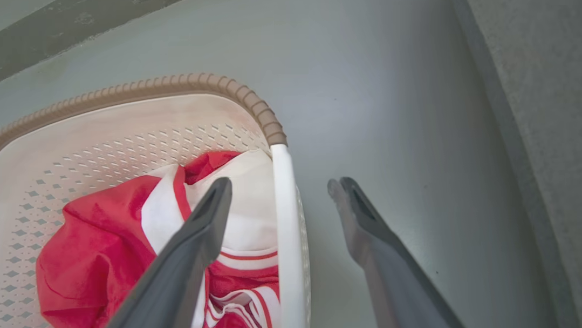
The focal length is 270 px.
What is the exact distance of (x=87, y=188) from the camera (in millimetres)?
243

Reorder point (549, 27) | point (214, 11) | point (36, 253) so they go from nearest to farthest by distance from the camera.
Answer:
point (549, 27), point (36, 253), point (214, 11)

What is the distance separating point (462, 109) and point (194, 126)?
24.7 cm

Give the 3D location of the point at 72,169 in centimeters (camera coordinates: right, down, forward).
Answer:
(-20.5, 0.6, 22.8)

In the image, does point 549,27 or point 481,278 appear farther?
point 481,278

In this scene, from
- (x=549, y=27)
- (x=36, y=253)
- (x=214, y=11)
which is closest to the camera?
(x=549, y=27)

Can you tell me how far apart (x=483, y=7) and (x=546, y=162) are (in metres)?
0.13

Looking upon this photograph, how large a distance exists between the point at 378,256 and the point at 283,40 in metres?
0.29

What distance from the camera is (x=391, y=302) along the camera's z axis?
0.07m

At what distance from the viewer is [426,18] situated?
0.929ft

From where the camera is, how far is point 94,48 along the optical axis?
0.36 m

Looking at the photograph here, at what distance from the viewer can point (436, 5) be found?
282 mm

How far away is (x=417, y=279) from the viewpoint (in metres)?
0.07

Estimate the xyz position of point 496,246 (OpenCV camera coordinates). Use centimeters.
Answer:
(17.6, 7.0, 23.1)

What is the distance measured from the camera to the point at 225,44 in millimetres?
325

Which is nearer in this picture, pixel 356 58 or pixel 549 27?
pixel 549 27

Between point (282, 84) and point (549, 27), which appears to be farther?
point (282, 84)

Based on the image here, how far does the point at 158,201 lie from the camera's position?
21.4 centimetres

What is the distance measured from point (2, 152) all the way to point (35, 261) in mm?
109

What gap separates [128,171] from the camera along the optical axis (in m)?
0.24

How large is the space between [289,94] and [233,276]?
7.76 inches

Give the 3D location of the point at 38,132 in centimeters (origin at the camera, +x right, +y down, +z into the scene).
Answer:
(-20.0, -2.5, 18.8)

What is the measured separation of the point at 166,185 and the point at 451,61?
0.978 feet
